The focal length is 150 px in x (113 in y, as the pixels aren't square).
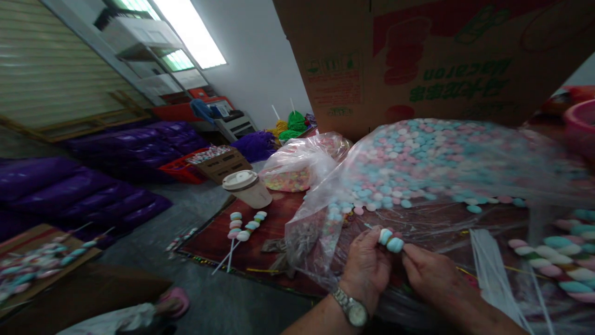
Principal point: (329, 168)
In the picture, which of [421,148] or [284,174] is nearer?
[421,148]

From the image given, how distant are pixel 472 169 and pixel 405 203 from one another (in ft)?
0.75

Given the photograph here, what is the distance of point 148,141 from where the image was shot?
1.51 metres

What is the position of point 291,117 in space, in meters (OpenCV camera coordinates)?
(-0.489, -0.873, 1.940)

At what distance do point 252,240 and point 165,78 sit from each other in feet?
8.19

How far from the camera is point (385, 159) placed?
1.481ft

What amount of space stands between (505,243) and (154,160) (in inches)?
105.46

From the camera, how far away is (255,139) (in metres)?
2.01

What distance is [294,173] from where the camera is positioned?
0.54m

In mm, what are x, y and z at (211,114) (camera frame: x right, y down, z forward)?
(-1531, -917, 1948)

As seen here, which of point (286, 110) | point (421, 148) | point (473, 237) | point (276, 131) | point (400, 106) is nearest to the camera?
point (473, 237)

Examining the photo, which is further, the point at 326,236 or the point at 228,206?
the point at 228,206

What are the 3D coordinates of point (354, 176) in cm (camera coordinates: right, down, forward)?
(7.7, 3.5, 44.2)

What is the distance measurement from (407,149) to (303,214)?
1.255 feet

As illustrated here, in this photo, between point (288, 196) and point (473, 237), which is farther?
point (288, 196)

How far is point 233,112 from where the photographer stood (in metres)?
2.15

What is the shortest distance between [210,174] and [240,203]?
1.38 metres

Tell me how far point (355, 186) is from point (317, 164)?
13.7 cm

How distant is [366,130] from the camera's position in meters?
0.63

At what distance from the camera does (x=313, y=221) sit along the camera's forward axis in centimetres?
36.1

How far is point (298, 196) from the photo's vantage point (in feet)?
1.60

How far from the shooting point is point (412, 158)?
0.45 meters

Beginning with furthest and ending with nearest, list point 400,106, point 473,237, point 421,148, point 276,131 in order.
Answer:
point 276,131
point 400,106
point 421,148
point 473,237
